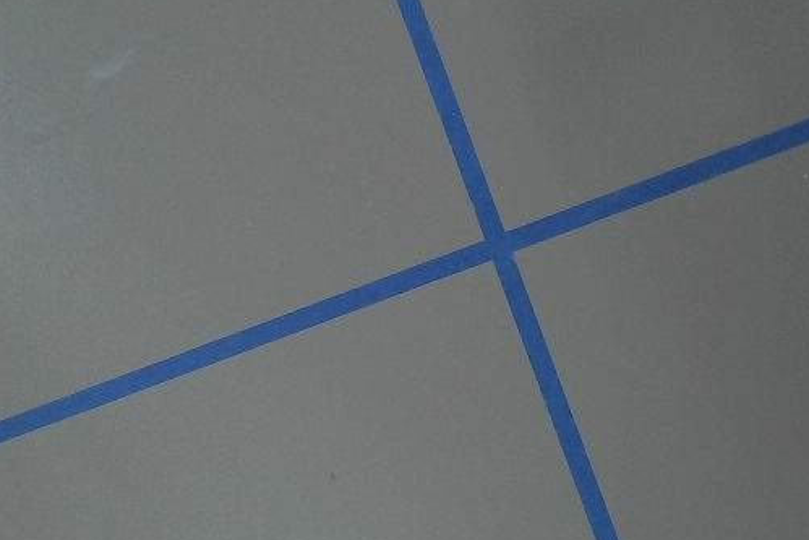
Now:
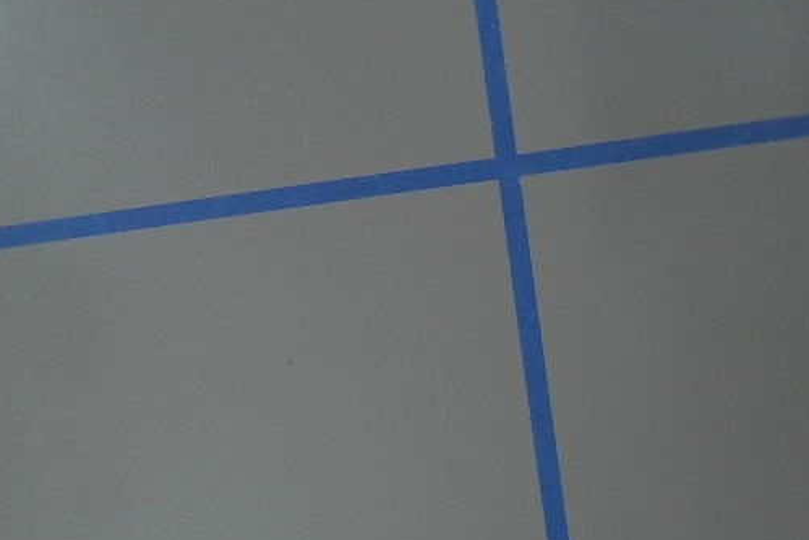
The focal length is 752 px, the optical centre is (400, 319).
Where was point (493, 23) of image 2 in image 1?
[454, 111]
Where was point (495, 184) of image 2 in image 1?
[490, 265]
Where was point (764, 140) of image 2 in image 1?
[743, 164]
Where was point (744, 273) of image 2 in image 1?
[752, 297]
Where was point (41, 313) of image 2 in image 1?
[89, 481]
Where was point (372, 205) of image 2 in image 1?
[376, 311]
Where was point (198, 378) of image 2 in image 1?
[249, 510]
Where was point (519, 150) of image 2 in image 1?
[506, 227]
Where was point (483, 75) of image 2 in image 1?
[456, 163]
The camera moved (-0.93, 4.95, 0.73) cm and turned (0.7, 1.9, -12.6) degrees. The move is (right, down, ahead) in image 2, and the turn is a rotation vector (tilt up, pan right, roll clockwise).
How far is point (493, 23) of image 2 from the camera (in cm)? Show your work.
Match in image 1: (454, 111)
Lens distortion: small
Without the rotation = (454, 111) rotated by (-0.7, -1.9, 12.6) degrees = (472, 135)
Parallax in y = 135 - 23 = 112 px
Pixels from centre = 135 - 319 = -184 px
Depth = (focal length * move down - pixels from centre * move ahead) / parallax = (752 * 4.95 - (-184) * 0.73) / 112 = (3722.4 - (-134.32)) / 112 = 3856.72 / 112 = 34.4 cm
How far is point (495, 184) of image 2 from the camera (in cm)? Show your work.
Match in image 1: (490, 265)
Lens distortion: small
Without the rotation = (490, 265) rotated by (-0.7, -1.9, 12.6) degrees = (473, 292)
Parallax in y = 292 - 184 = 108 px
Pixels from centre = 292 - 319 = -27 px
Depth = (focal length * move down - pixels from centre * move ahead) / parallax = (752 * 4.95 - (-27) * 0.73) / 108 = (3722.4 - (-19.71)) / 108 = 3742.11 / 108 = 34.6 cm
